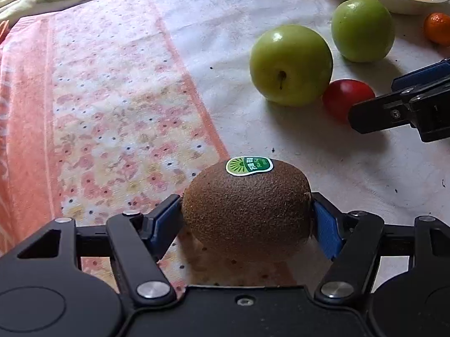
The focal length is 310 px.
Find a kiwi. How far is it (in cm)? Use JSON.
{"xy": [255, 217], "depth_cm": 12.0}
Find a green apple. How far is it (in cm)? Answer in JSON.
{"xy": [291, 57], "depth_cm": 18.0}
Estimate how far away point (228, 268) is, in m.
0.15
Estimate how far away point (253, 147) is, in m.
0.19
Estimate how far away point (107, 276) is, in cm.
13.8
